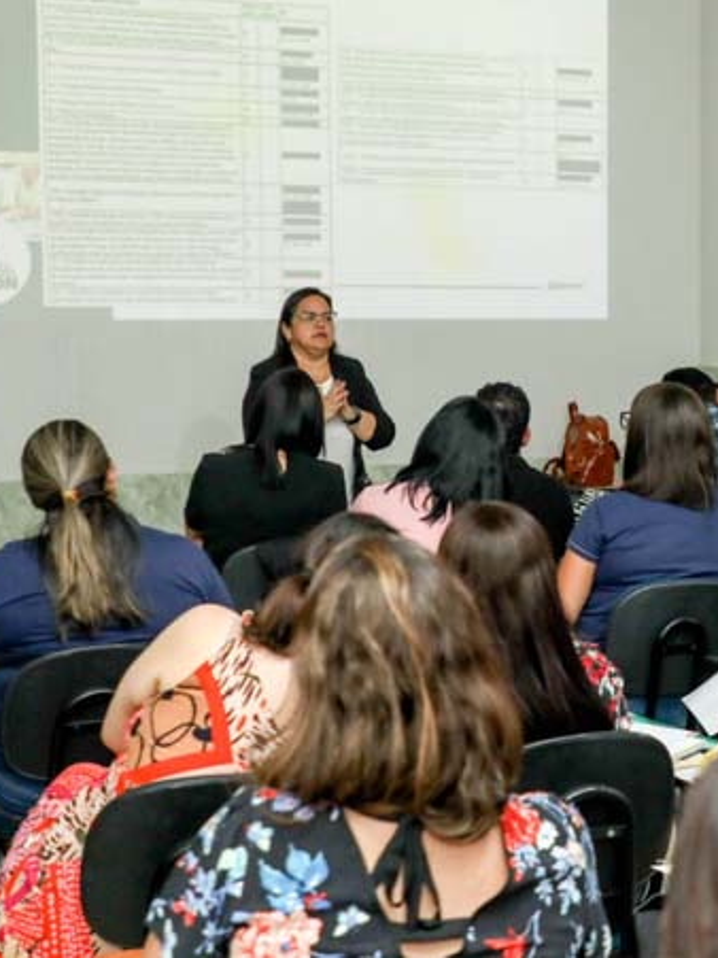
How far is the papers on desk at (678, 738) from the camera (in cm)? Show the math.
Endpoints: (626, 723), (714, 749)
Real size ~ 15.8 cm
Size in the image = sqrt((714 - 626)**2 + (749 - 723)**2) = 92 px
Focal length ~ 1500 px
Distance from the camera = focal length * real size / size in the image = 1500 * 15.8 / 92 = 257.6 cm
